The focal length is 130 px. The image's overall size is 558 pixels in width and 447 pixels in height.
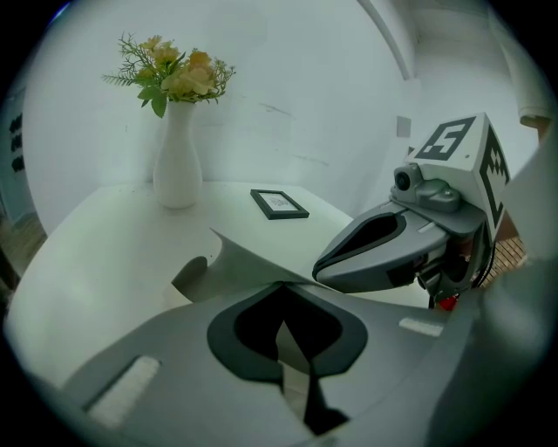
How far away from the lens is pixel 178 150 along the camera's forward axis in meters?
0.181

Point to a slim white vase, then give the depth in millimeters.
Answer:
(177, 166), 191 millimeters

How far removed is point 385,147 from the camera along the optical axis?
0.952 m

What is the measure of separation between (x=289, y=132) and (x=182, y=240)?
1.694 ft

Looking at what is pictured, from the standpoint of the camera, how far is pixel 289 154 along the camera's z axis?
519mm

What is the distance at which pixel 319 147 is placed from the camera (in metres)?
0.583

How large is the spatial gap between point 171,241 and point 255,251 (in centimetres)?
13.1

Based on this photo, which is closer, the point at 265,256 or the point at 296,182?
the point at 265,256

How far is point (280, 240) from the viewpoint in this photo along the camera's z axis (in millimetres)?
234

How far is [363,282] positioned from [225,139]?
0.485m

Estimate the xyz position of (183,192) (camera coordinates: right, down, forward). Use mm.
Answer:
(-189, -56, 219)

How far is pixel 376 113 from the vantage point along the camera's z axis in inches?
26.10

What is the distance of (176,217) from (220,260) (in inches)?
5.27

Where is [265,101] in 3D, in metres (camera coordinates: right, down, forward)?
(-0.053, -0.411, 0.359)

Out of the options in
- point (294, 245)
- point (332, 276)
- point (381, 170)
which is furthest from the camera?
point (381, 170)

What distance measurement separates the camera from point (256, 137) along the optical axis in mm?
416

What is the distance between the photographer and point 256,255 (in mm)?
189

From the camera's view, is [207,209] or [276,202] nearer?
[207,209]
